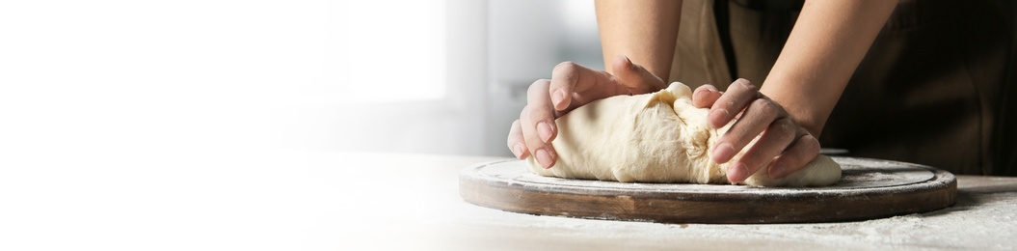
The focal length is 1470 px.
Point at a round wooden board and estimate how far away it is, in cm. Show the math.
Pixel: (715, 202)
Edge pixels: (463, 194), (955, 194)
Apparent size = 955 - 463 = 492 px
True size ≈ 36.9 cm
Distance = focal length × true size / apparent size = 1470 × 36.9 / 492 = 110.2 cm
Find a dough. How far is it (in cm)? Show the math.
Pixel: (655, 143)
Edge pixels: (560, 133), (838, 167)
Apparent size = √((838 - 560)² + (167 - 133)²) = 280 px
True size ≈ 22.6 cm
Distance = focal length × true size / apparent size = 1470 × 22.6 / 280 = 118.7 cm
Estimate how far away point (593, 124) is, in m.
1.21
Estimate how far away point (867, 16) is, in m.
1.31
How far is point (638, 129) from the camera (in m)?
1.19
